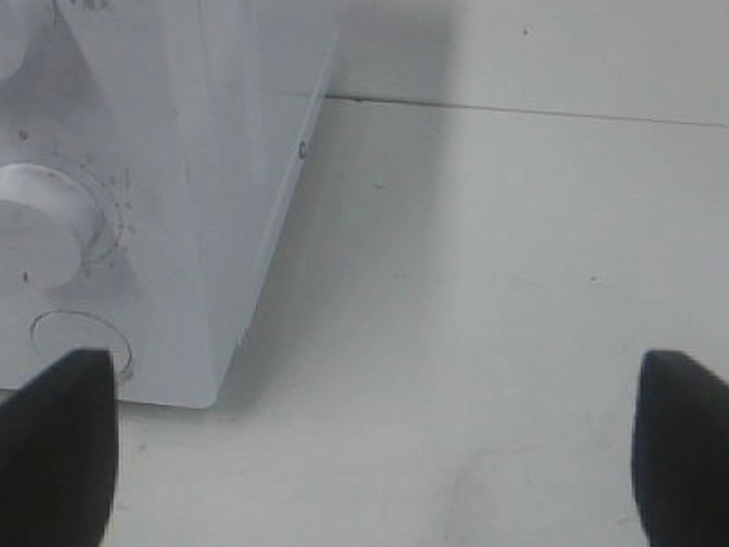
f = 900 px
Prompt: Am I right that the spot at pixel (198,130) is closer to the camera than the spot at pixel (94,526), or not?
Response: no

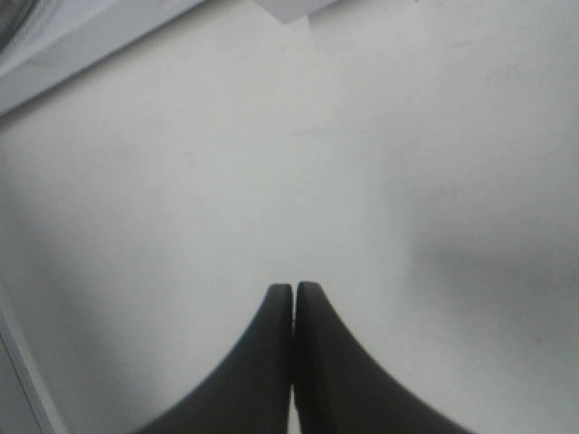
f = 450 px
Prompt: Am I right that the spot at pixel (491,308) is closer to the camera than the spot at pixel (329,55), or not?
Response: yes

